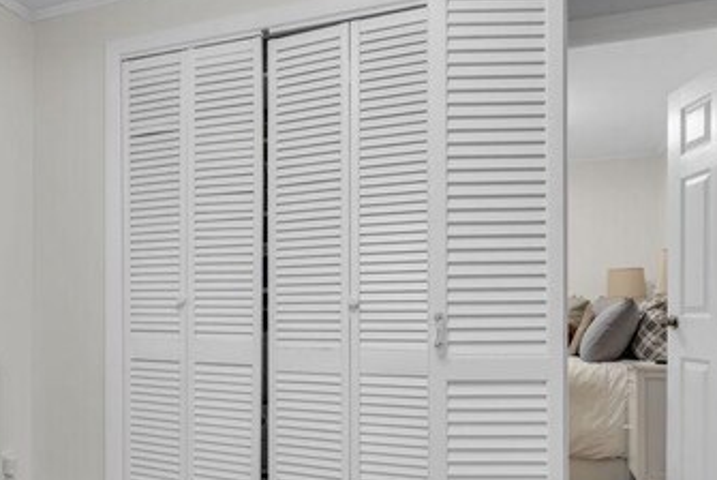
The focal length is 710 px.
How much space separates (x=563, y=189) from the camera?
2462mm

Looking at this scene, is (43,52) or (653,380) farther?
(653,380)

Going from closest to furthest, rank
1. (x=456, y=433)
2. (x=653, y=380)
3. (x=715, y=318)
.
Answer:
(x=456, y=433)
(x=715, y=318)
(x=653, y=380)

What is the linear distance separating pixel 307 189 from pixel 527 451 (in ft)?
4.13

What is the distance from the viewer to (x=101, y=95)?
3155 mm

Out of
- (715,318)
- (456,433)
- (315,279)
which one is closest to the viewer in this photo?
(456,433)

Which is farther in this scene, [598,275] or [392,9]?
[598,275]

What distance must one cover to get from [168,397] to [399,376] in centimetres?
102

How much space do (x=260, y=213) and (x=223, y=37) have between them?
0.77 metres

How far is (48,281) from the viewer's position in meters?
3.16

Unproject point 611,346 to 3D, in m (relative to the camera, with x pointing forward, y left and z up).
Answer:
(4.58, -1.49, -0.66)

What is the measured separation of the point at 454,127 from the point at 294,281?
87 cm

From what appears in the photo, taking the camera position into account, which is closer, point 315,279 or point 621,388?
point 315,279

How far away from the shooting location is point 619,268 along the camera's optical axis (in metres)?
6.81

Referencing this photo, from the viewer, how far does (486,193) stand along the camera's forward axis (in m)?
2.45

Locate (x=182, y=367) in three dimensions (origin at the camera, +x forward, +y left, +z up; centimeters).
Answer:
(293, 75, -55)

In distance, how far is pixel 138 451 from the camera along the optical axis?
2.97m

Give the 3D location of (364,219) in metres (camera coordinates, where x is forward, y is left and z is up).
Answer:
(2.77, -0.01, 0.07)

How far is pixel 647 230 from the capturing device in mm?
6935

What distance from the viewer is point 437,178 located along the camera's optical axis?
8.01 feet

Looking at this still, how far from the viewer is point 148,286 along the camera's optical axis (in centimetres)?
302

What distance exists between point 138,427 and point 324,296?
1048mm

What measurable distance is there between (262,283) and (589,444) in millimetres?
2420
